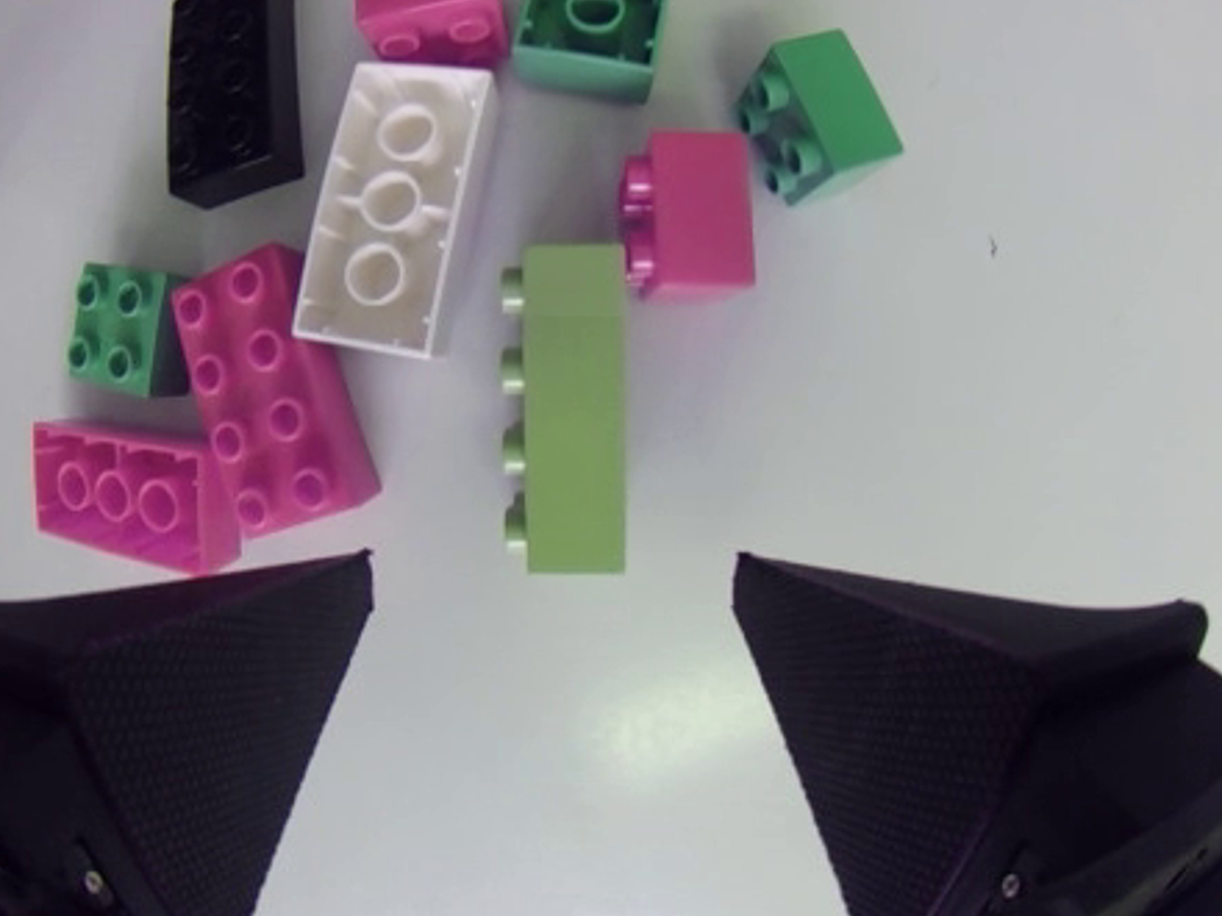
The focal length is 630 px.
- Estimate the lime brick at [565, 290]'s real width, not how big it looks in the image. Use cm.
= 1.8
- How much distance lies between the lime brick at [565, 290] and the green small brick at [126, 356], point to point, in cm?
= 10.6
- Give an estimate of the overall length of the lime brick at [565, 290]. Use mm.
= 61
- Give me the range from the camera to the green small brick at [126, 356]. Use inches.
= 5.0
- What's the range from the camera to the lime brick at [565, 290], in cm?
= 11.5
